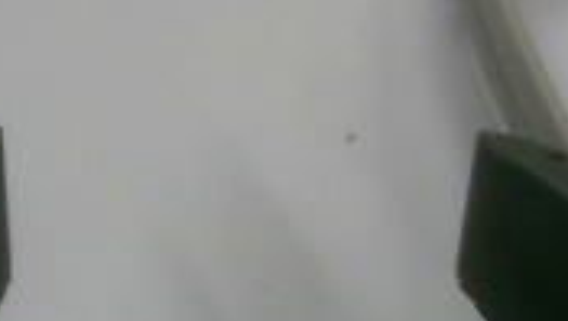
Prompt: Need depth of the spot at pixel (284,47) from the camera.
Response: 23.2cm or so.

